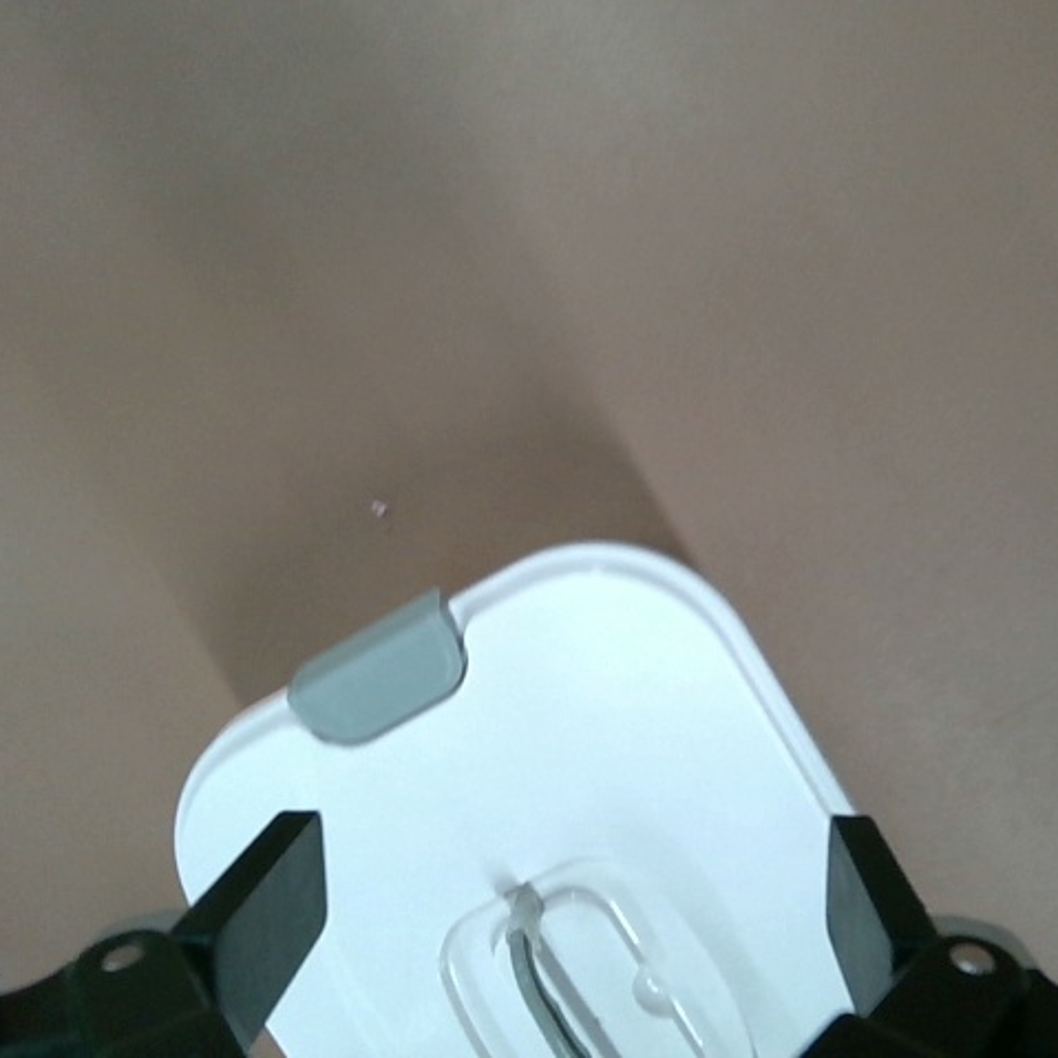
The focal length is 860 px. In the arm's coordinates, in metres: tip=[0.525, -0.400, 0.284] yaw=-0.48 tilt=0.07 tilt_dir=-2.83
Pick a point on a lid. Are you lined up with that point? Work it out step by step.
Lid: at (582, 705)
Where the gripper would land: (619, 664)
Error right in the image ~ -0.014 m
Error up in the image ~ -0.015 m
Image right, in the arm's axes = (cos(yaw), sin(yaw)) = (cos(-0.48), sin(-0.48)) = (0.887, -0.462)
Image up, in the arm's axes = (-sin(yaw), cos(yaw)) = (0.462, 0.887)
Move = error right * image right + error up * image up = -0.014 * (0.887, -0.462) + (-0.015) * (0.462, 0.887) = (-0.019, -0.007) m
Target = tip + move = (0.525, -0.400) + (-0.019, -0.007) = (0.506, -0.407) m
Length of the move = sqrt((-0.019)**2 + (-0.007)**2) = 0.02025 m
Lined up (within 0.02 m)? 0.02025 >= 0.02, so no
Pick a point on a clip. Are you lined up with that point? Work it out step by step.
Clip: at (376, 668)
Where the gripper would land: (619, 664)
Error right in the image ~ -0.083 m
Error up in the image ~ 0.002 m
Image right, in the arm's axes = (cos(yaw), sin(yaw)) = (cos(-0.48), sin(-0.48)) = (0.887, -0.462)
Image up, in the arm's axes = (-sin(yaw), cos(yaw)) = (0.462, 0.887)
Move = error right * image right + error up * image up = -0.083 * (0.887, -0.462) + 0.002 * (0.462, 0.887) = (-0.073, 0.040) m
Target = tip + move = (0.525, -0.400) + (-0.073, 0.040) = (0.452, -0.360) m
Length of the move = sqrt((-0.073)**2 + 0.040**2) = 0.083 m
Lined up (within 0.02 m)? 0.083 >= 0.02, so no
